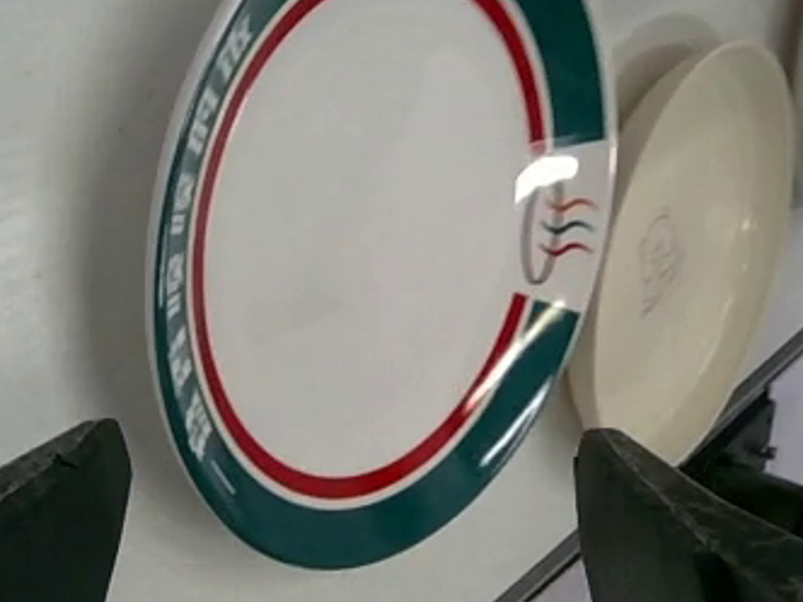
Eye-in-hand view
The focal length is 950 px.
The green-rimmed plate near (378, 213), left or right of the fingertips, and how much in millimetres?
Around 4 millimeters right.
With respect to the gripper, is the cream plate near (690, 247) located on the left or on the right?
Pretty sure it's right.
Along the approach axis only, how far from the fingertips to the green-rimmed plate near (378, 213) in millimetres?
The green-rimmed plate near (378, 213) is 126 millimeters ahead.
